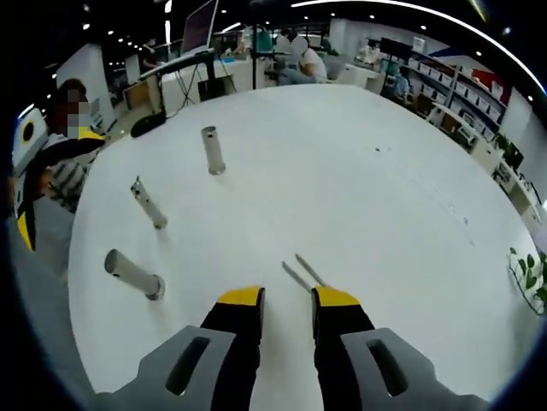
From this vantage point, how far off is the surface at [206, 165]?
Maybe 0.247m.
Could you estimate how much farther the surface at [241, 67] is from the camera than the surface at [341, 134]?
Estimated 1.128m.
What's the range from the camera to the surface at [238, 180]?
Approximately 0.227m.
